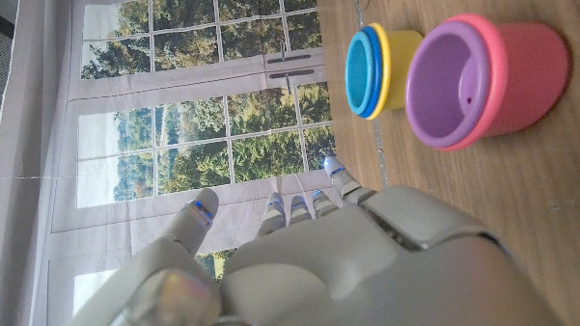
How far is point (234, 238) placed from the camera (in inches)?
21.68

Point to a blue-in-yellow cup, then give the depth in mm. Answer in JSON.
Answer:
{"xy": [378, 70], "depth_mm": 197}

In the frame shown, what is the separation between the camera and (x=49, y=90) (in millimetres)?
621

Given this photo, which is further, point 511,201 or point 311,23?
point 311,23

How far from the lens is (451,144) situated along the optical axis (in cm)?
12.5

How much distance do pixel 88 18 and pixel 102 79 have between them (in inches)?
8.05

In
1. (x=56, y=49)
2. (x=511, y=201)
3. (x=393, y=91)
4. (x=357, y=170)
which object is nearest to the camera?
(x=511, y=201)

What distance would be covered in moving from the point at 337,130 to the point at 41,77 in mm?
845

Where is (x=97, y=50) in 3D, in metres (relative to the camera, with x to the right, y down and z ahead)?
(-0.573, -0.307, 0.652)

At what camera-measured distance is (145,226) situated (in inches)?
21.74

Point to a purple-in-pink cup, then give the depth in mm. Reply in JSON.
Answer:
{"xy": [483, 80], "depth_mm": 101}

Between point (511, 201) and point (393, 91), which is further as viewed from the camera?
point (393, 91)

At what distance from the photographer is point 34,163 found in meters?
0.570

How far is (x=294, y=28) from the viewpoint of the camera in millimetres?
666

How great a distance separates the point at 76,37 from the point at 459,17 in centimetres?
95.4

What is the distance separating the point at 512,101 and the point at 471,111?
0.72 inches

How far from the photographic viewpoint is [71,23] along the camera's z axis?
2.199 ft

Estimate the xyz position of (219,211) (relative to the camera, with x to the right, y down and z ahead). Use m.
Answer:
(-0.183, 0.117, 0.561)

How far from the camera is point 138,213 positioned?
0.558 meters
